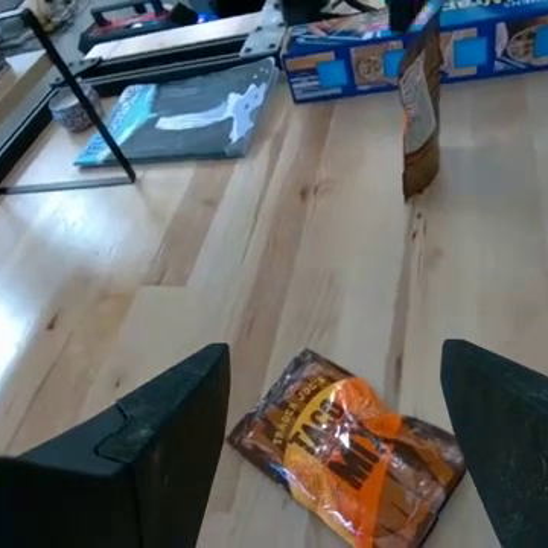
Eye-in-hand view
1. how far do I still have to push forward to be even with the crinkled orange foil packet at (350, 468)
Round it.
~11cm
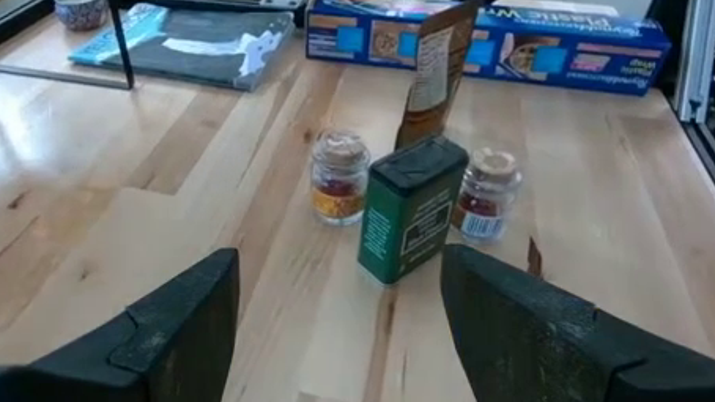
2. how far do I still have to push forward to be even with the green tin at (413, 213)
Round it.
~17cm
